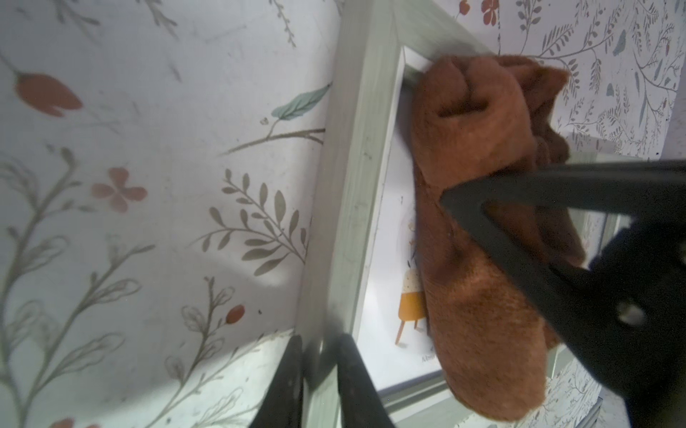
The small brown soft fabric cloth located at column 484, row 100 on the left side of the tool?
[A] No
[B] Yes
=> [A]
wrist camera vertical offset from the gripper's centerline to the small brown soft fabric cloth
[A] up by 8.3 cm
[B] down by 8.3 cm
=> [A]
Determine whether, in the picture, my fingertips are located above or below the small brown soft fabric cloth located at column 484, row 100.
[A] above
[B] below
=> [B]
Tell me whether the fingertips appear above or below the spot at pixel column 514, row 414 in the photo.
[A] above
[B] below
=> [A]
